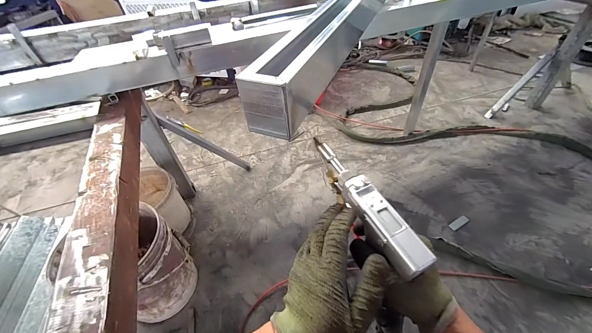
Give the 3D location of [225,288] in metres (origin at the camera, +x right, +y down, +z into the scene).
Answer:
(-0.278, 0.482, 0.982)

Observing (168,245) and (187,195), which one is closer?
(168,245)

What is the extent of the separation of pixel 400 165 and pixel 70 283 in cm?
132.6

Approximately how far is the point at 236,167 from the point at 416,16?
1987 millimetres

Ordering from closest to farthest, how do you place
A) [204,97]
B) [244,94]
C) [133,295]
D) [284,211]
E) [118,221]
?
[244,94]
[133,295]
[118,221]
[284,211]
[204,97]

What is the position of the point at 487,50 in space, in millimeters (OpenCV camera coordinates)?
(1677, -1016, 2175)

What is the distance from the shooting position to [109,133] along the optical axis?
0.626m

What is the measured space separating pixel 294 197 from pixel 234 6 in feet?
2.933

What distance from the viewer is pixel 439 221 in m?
1.107

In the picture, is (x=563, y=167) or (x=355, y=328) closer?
(x=355, y=328)

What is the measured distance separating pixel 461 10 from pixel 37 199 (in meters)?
3.076

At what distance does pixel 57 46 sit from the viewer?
936mm

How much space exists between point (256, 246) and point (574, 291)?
1186 mm

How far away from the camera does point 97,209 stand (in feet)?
1.525

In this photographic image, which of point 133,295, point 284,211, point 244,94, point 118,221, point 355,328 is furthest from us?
point 284,211

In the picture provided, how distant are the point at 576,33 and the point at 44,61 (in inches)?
95.63

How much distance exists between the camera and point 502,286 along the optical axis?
0.895 m

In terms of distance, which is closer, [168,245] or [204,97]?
[168,245]

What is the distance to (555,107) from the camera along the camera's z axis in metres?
1.585

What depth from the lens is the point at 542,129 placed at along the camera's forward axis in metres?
1.440

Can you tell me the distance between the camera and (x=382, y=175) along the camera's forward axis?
130.4 cm

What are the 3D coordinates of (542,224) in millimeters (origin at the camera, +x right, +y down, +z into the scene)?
(1059, 250, 1068)

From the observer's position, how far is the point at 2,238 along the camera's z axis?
1.125 m
